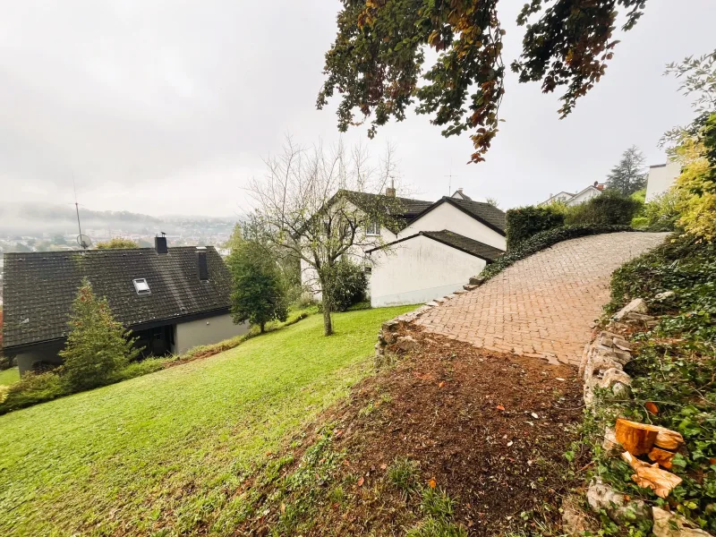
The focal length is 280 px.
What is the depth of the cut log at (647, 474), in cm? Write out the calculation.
Endpoints: (621, 453), (679, 484)
Physical size ≈ 35.3 cm
Size in the image = √((679 − 621)² + (484 − 453)²) = 66 px
Distance from the camera = focal length × physical size / size in the image = 280 × 35.3 / 66 = 149.8 cm
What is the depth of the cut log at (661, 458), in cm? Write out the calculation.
Endpoints: (648, 454), (671, 461)
Physical size ≈ 14.0 cm
Size in the image = √((671 − 648)² + (461 − 454)²) = 24 px
Distance from the camera = focal length × physical size / size in the image = 280 × 14.0 / 24 = 163.3 cm
